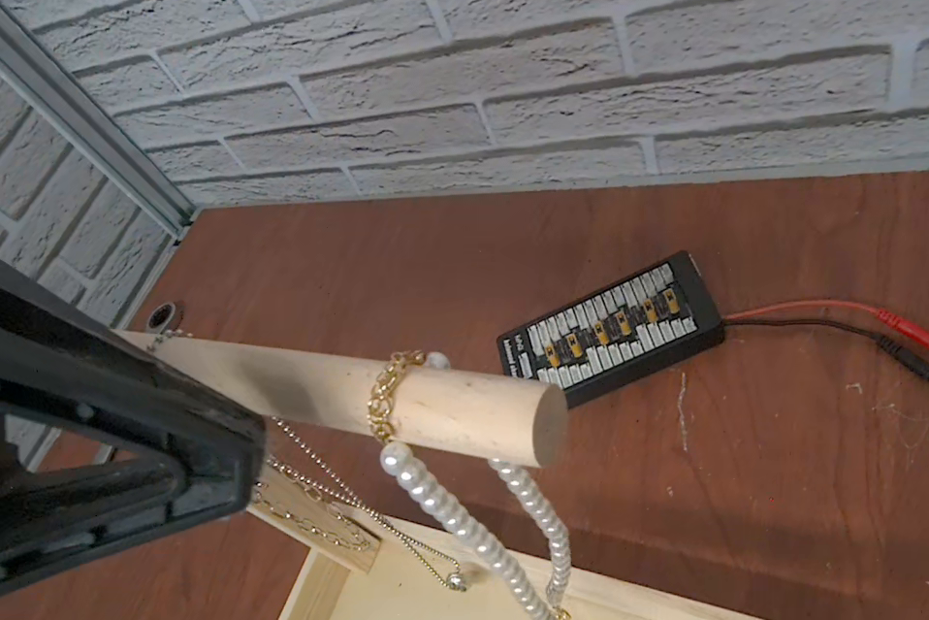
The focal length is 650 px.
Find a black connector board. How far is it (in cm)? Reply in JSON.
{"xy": [637, 327], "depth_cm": 42.3}
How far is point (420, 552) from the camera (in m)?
0.414
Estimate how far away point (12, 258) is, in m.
0.662
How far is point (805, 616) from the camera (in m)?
0.323
